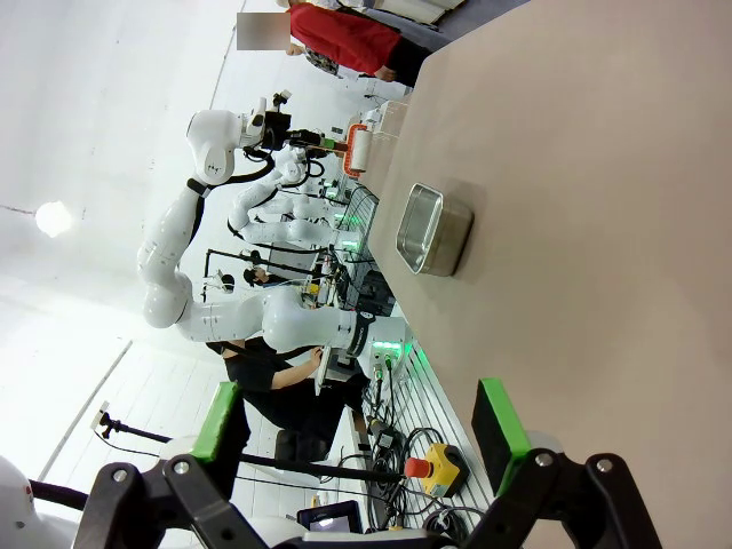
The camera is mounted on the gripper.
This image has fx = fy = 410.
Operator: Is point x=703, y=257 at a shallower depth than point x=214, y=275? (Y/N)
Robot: Y
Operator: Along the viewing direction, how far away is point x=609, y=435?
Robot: 26.8 centimeters
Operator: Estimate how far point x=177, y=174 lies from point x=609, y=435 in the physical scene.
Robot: 460.3 centimeters
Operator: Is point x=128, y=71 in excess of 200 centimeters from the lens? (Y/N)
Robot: Y
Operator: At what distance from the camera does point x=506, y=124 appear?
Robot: 55.1 centimeters
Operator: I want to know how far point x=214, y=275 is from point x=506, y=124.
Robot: 417.0 centimeters
